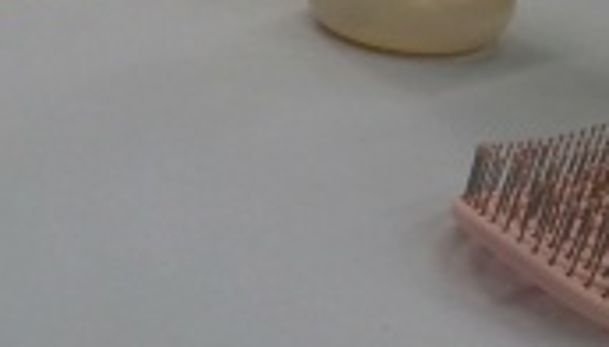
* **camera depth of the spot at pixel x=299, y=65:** 0.374 m
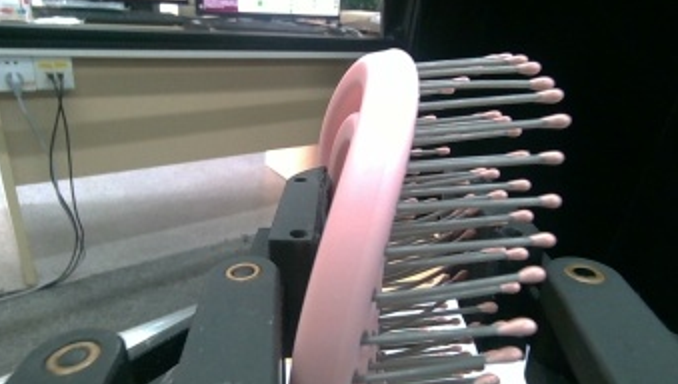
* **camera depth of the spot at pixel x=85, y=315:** 1.259 m
